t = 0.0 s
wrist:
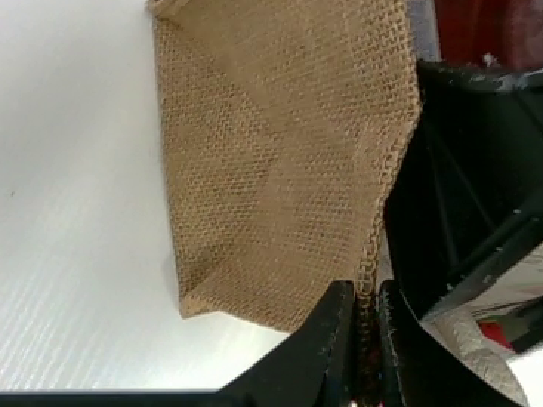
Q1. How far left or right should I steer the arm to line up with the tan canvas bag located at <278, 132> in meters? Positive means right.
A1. -0.03

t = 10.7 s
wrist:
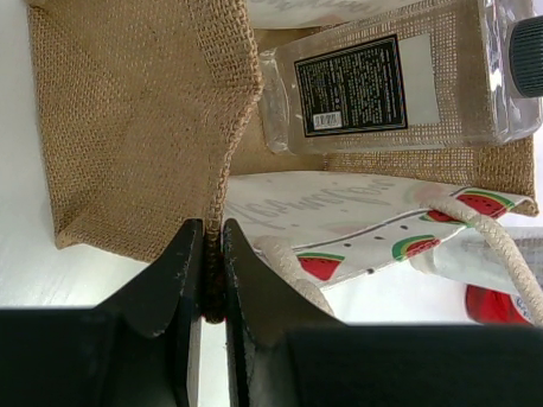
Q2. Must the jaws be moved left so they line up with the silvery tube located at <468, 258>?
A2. Nope

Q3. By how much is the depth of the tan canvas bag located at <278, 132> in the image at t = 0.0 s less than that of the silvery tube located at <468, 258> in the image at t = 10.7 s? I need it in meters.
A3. 0.21

